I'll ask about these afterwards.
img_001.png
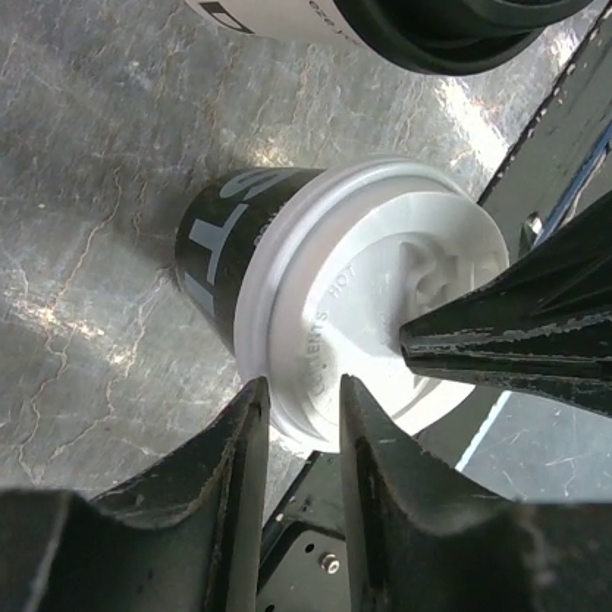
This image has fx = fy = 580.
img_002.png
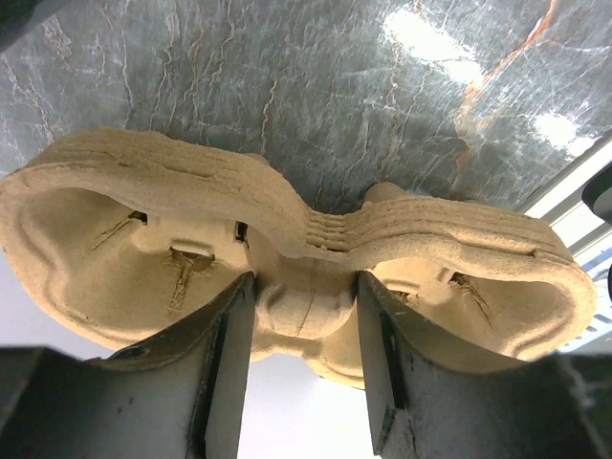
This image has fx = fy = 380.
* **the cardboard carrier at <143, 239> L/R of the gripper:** Left
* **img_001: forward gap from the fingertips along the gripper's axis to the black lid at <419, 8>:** 40mm
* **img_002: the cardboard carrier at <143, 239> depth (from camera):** 170mm
